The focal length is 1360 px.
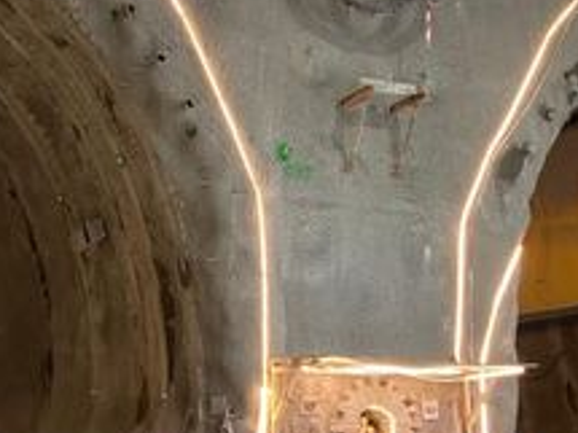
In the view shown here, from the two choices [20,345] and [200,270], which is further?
[20,345]

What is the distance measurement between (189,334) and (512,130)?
2.88 m

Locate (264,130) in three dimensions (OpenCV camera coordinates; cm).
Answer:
(-16, -57, 895)

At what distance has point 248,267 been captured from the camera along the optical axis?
8677 millimetres

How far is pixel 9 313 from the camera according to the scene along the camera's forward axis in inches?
462

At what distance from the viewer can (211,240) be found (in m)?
8.62

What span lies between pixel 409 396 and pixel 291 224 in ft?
4.46

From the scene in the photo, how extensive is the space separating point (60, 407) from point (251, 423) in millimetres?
2749

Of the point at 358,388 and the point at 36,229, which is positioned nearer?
the point at 358,388

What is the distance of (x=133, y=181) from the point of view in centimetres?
899

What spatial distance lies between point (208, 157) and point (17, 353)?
149 inches

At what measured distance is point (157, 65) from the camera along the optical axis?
862 centimetres

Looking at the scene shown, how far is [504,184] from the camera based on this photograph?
982cm

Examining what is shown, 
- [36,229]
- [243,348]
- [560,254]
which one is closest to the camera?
[243,348]

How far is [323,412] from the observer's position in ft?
28.5

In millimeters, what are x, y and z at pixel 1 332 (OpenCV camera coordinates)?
(-2500, 999, 11917)

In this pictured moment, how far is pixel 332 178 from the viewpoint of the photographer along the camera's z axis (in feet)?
30.0

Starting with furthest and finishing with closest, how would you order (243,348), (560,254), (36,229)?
(560,254) > (36,229) > (243,348)

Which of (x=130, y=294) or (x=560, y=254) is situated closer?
(x=130, y=294)

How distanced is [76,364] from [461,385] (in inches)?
123

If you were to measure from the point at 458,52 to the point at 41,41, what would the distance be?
9.97ft

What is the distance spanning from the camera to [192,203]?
8.62m

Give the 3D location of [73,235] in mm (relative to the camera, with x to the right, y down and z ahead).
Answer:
(-1599, 137, 10139)
